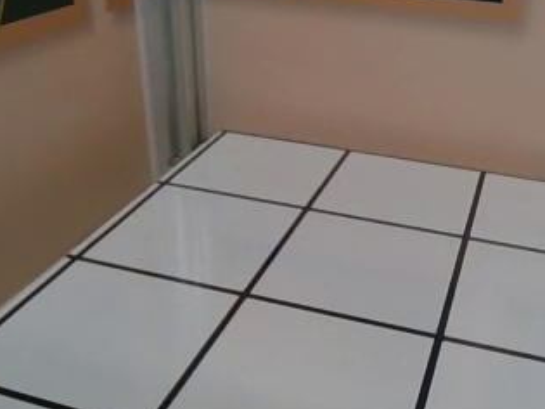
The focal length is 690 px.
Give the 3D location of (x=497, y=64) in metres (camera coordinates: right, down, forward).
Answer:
(0.155, -0.096, 0.469)

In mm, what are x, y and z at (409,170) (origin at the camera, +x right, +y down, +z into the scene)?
(98, -24, 487)

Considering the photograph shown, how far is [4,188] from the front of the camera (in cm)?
40.5

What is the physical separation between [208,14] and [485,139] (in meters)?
0.227

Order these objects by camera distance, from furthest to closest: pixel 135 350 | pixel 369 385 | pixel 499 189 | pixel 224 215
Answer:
pixel 499 189 → pixel 224 215 → pixel 135 350 → pixel 369 385

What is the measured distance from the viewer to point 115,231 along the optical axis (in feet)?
1.366

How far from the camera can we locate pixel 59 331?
1.083ft

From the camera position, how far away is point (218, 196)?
0.455 m

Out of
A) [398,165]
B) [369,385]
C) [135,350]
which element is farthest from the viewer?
[398,165]

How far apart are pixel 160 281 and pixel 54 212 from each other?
11.7 cm

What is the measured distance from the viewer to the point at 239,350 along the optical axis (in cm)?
31.6

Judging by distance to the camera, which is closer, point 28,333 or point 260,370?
point 260,370

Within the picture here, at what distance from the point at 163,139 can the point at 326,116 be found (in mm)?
129

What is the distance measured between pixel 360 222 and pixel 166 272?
124 mm

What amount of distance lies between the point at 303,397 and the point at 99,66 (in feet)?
0.949

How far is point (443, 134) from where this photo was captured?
19.83 inches

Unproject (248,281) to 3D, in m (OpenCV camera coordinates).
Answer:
(-0.013, 0.041, 0.367)

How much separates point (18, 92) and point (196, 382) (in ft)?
0.699

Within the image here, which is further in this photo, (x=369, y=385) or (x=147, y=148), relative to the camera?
(x=147, y=148)

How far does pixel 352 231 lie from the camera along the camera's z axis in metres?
0.413

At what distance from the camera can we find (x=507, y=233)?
0.407 m

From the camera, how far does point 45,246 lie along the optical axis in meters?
0.438

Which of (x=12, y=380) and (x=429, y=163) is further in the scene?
(x=429, y=163)
